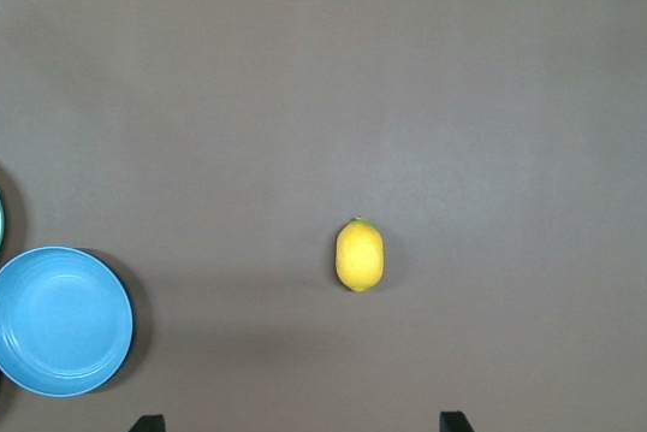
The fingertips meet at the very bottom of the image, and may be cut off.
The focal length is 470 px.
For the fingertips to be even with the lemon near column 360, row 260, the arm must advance 0.394 m.
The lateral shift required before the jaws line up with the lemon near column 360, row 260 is 0.045 m right.
